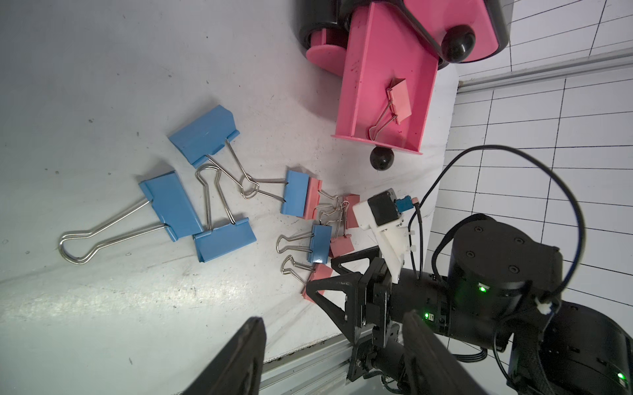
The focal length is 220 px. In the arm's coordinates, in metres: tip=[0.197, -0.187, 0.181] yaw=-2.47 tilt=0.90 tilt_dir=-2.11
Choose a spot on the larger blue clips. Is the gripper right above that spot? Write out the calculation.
Larger blue clips: at (171, 208)
Where the gripper would land: (189, 236)
Error right in the image ≈ -0.012 m
Error up in the image ≈ 0.026 m
Image right, in the arm's axes = (cos(yaw), sin(yaw)) = (cos(-2.47), sin(-2.47)) = (-0.783, -0.622)
Image up, in the arm's axes = (-sin(yaw), cos(yaw)) = (0.622, -0.783)
Move = error right * image right + error up * image up = -0.012 * (-0.783, -0.622) + 0.026 * (0.622, -0.783) = (0.026, -0.013) m
Target = tip + move = (0.197, -0.187) + (0.026, -0.013) = (0.223, -0.200) m
Distance to move = sqrt(0.026^2 + (-0.013)^2) = 0.029 m
Lined up (within 0.02 m)? 0.029 >= 0.02, so no
